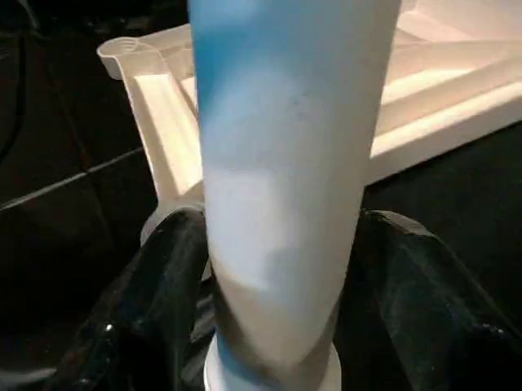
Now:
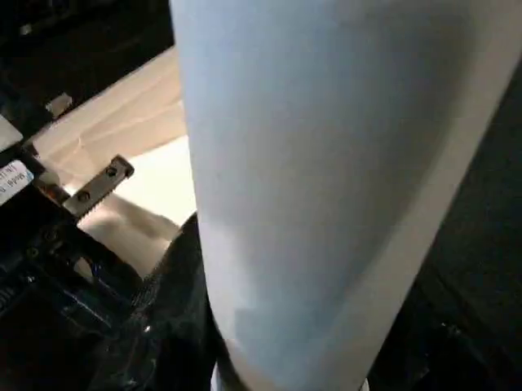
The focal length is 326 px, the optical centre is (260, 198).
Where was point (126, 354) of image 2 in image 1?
on the gripper
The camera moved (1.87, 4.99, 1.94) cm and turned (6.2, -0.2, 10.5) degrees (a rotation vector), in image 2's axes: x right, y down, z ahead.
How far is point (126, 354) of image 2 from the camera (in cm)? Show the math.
Same point in image 1: it moves with the camera, so can't triangulate
Depth: about 5.9 cm
